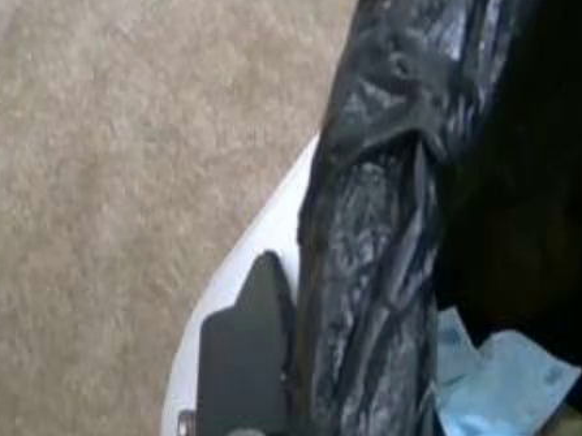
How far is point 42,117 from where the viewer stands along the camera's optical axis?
19.79 inches

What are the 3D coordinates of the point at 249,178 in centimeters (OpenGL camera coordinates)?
(-3.8, 2.5, -56.7)

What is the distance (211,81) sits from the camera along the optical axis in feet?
1.978

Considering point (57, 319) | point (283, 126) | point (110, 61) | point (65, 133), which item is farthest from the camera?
point (283, 126)

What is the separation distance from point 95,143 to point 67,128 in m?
0.024

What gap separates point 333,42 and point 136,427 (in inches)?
15.97

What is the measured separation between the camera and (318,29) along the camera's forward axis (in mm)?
705

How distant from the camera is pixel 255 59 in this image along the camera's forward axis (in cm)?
64.1

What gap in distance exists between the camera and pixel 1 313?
16.36 inches

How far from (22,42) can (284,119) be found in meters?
0.241

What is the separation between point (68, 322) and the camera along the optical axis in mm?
434

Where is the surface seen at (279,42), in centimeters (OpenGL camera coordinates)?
(-1.3, 13.4, -66.9)

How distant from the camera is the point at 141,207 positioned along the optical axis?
1.651 ft

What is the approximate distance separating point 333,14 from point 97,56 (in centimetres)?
28.3

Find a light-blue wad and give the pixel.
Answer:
(503, 393)

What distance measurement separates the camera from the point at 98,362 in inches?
16.93

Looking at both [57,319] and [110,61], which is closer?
[57,319]

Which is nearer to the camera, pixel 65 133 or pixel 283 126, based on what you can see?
pixel 65 133
